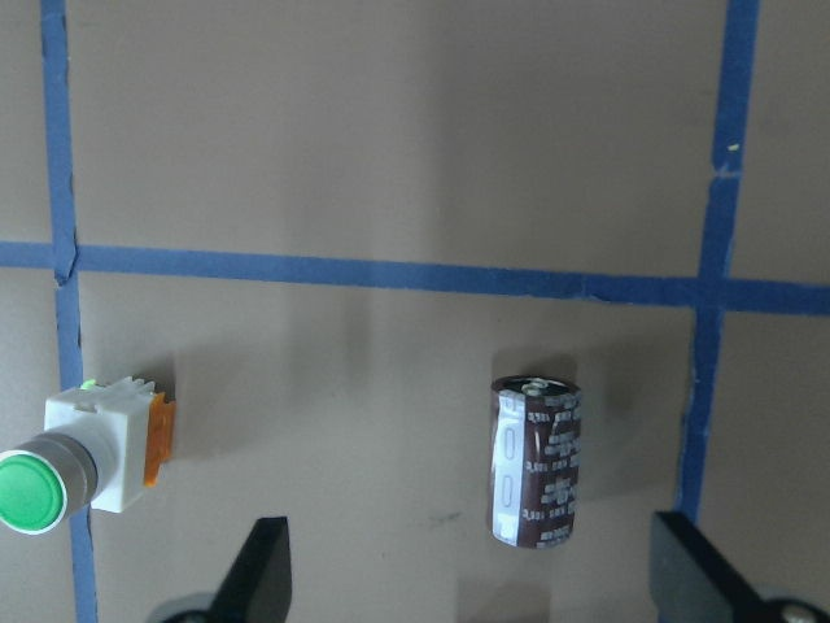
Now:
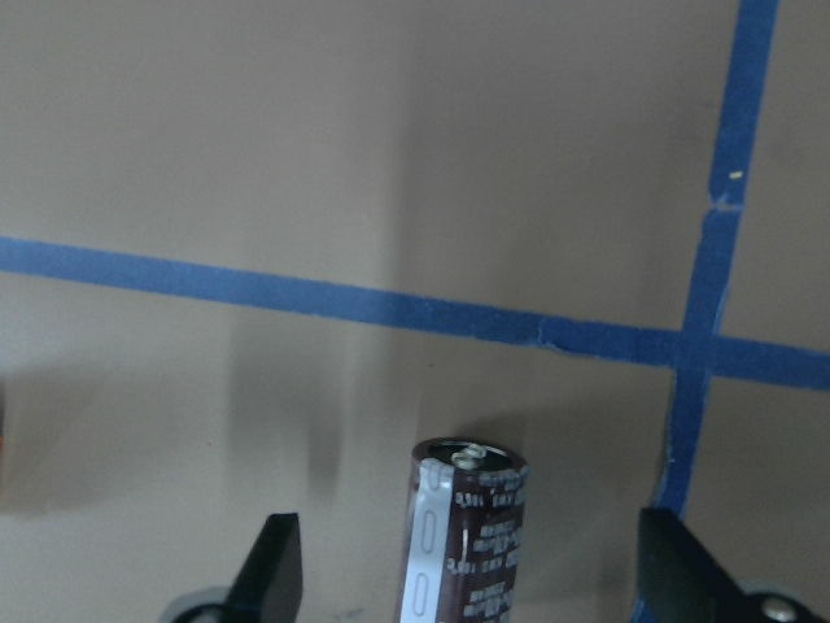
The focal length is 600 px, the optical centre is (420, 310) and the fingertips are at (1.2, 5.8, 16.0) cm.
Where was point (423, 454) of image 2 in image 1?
[499, 388]
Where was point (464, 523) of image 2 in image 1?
[536, 434]
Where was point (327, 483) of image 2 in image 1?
[426, 417]
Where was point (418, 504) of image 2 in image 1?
[500, 423]
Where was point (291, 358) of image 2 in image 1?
[390, 324]
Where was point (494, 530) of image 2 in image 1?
[559, 438]
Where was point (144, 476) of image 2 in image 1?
[285, 423]
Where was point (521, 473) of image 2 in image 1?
[577, 395]
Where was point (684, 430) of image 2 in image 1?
[705, 356]
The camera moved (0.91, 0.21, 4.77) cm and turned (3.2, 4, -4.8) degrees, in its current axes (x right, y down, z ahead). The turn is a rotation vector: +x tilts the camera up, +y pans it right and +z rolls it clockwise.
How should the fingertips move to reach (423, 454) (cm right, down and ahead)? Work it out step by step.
In image 1: (499, 388)
Lens distortion: small
Without the rotation = (499, 388) rotated by (-3.2, -4, 4.8) degrees = (449, 426)
Disparity in y = 426 - 454 = -28 px
Pixels from centre = 426 - 310 = 116 px
Depth = (focal length * move down - pixels from centre * move ahead) / disparity = (600 * 0.21 - 116 * 4.77) / (-28) = (126 - 553.32) / (-28) = -427.32 / (-28) = 15.3 cm
Right of the camera = (x - centre x) * depth / focal length = (423 - 420) * 15.3 / 600 = 0.1 cm
Down from the camera = (y - centre y) * depth / focal length = (454 - 310) * 15.3 / 600 = 3.7 cm
From the fingertips = (right, down, depth) - fingertips = (0.1, 3.7, 15.3) - (1.2, 5.8, 16.0) = (-1.1, -2.1, -0.7) cm
Between the fingers? no
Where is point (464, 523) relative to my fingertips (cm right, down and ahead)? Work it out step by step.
In image 1: (536, 434)
Lens distortion: small
Without the rotation = (536, 434) rotated by (-3.2, -4, 4.8) degrees = (482, 475)
Disparity in y = 475 - 523 = -48 px
Pixels from centre = 475 - 310 = 165 px
Depth = (focal length * move down - pixels from centre * move ahead) / disparity = (600 * 0.21 - 165 * 4.77) / (-48) = (126 - 787.05) / (-48) = -661.05 / (-48) = 13.8 cm
Right of the camera = (x - centre x) * depth / focal length = (464 - 420) * 13.8 / 600 = 1.0 cm
Down from the camera = (y - centre y) * depth / focal length = (523 - 310) * 13.8 / 600 = 4.9 cm
From the fingertips = (right, down, depth) - fingertips = (1.0, 4.9, 13.8) - (1.2, 5.8, 16.0) = (-0.2, -0.9, -2.2) cm
Between the fingers? maybe
